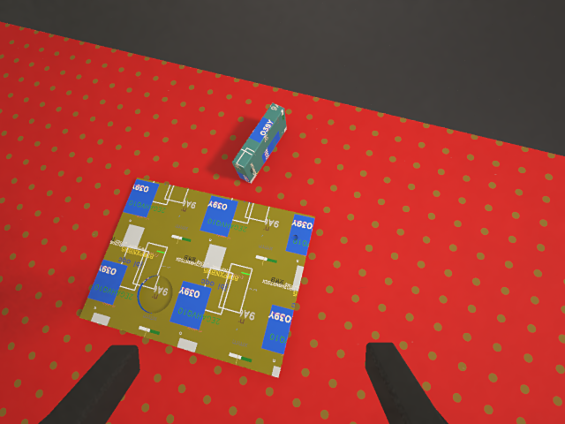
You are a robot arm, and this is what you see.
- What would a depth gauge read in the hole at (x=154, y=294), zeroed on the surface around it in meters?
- 0.004 metres
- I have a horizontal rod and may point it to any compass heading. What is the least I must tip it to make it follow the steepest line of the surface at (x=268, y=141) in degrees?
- 90 deg
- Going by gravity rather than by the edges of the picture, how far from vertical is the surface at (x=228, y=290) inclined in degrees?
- 90 deg
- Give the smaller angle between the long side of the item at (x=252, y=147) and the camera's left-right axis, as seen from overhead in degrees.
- 59 deg
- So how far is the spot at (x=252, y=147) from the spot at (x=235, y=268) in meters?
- 0.122 metres
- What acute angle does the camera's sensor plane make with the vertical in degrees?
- 73 deg
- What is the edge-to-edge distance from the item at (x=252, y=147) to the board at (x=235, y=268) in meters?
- 0.023 metres
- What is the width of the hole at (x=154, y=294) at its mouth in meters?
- 0.037 metres
